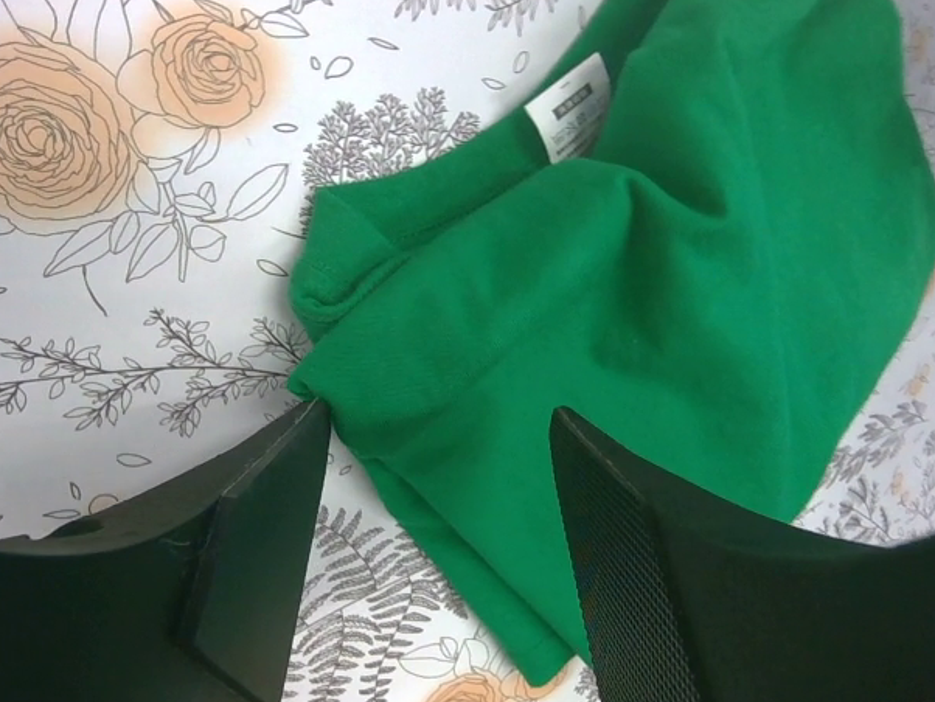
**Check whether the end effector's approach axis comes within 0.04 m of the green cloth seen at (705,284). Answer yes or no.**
no

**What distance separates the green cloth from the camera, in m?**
0.168

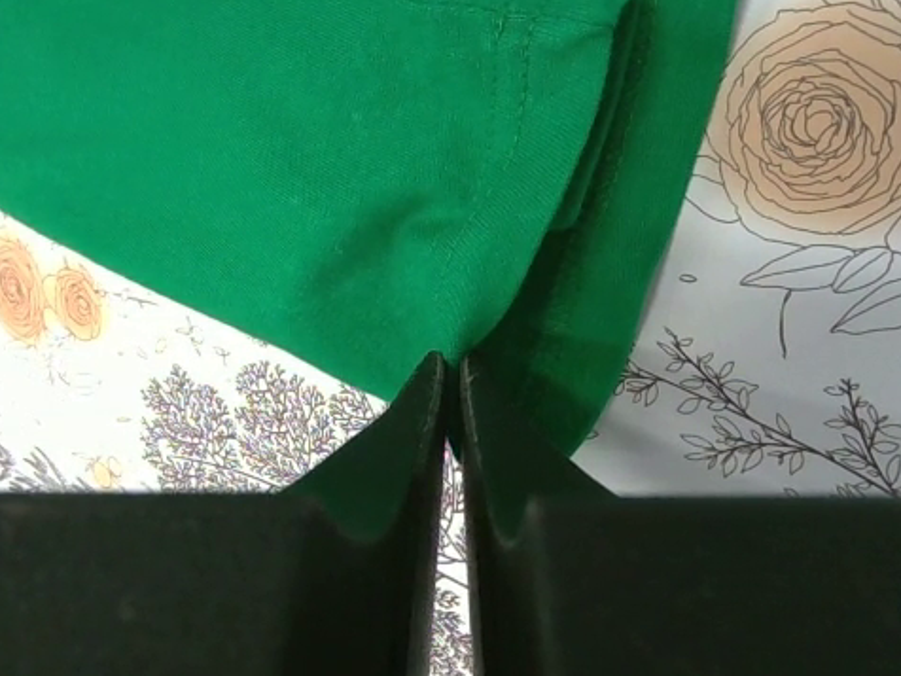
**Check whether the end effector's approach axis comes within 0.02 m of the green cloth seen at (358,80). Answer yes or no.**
no

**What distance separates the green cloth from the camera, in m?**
0.166

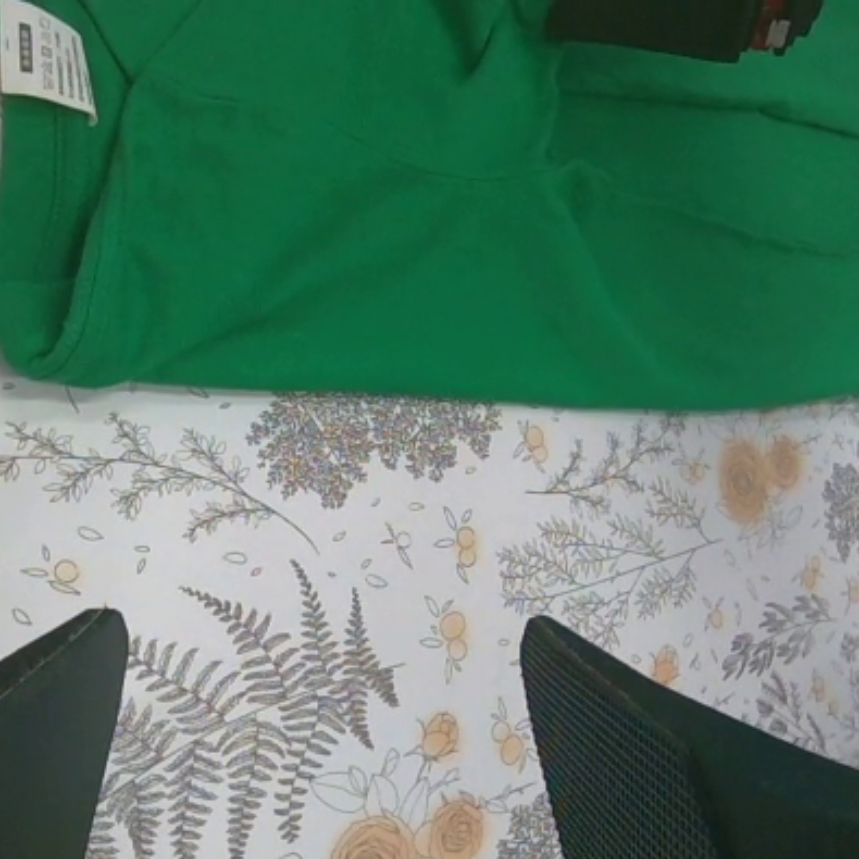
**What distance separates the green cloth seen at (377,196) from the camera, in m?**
0.319

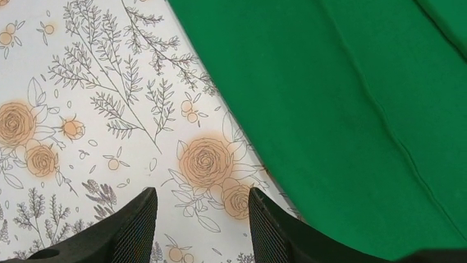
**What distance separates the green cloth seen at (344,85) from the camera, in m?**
0.244

